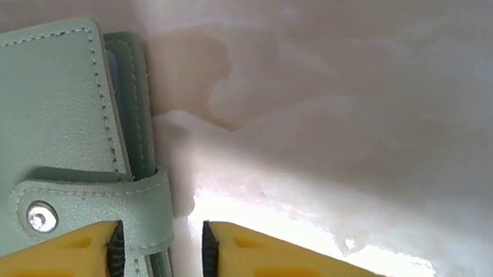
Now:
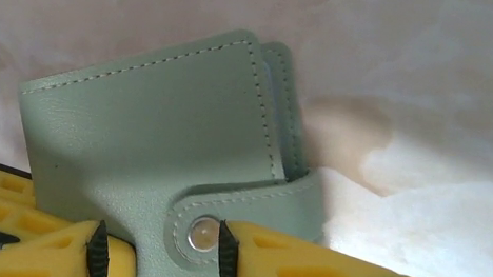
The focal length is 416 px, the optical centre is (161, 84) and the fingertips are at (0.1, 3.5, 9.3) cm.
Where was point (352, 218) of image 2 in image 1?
[208, 160]
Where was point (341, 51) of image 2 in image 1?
out of view
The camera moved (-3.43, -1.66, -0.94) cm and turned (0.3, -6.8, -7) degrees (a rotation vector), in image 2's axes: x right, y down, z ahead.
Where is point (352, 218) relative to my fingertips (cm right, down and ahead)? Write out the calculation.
Match in image 1: (208, 160)
Lens distortion: small
With the camera's turn undone = (208, 160) rotated by (-0.3, 6.8, 7) degrees = (249, 172)
Parallax in x = 249 − 352 = -103 px
Pixels from centre = 249 − 161 = 88 px
Depth = (focal length × move right − pixels from centre × move ahead) / parallax = (416 × (-3.43) − 88 × (-0.94)) / (-103) = (-1426.88 − (-82.72)) / (-103) = -1344.16 / (-103) = 13.1 cm
Right of the camera = (x − centre x) × depth / focal length = (352 − 161) × 13.1 / 416 = 6.0 cm
Down from the camera = (y − centre y) × depth / focal length = (218 − 84) × 13.1 / 416 = 4.2 cm
From the fingertips = (right, down, depth) − fingertips = (6.0, 4.2, 13.1) − (0.1, 3.5, 9.3) = (5.9, 0.7, 3.8) cm
Is that point where the fingertips would close? no
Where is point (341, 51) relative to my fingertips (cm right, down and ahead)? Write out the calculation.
Match in image 1: out of view, so can't triangulate
Depth ≈ 12.3 cm
Right of the camera = (x − centre x) × depth / focal length = (341 − 161) × 12.3 / 416 = 5.3 cm
Down from the camera = (y − centre y) × depth / focal length = (51 − 84) × 12.3 / 416 = -1.0 cm
From the fingertips = (right, down, depth) − fingertips = (5.3, -1.0, 12.3) − (0.1, 3.5, 9.3) = (5.2, -4.5, 3.0) cm
Is that point where the fingertips would close? no
